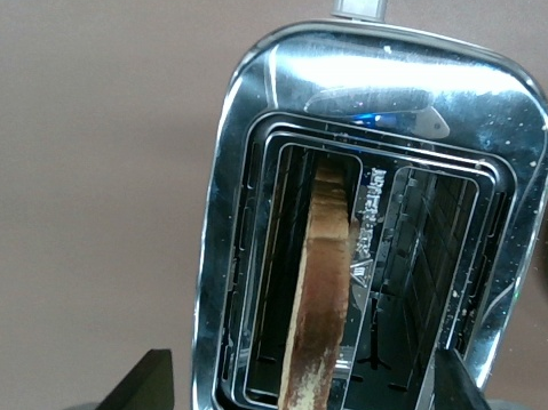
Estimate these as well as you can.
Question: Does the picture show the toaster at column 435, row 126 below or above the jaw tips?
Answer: Above

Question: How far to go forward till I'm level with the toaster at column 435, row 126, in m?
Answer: About 0.029 m

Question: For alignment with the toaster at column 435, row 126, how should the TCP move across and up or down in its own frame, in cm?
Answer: 5.3 cm right / 8.7 cm up

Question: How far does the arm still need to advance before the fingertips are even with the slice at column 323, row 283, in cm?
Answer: About 0.8 cm

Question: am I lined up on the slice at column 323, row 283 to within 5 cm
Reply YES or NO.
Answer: YES

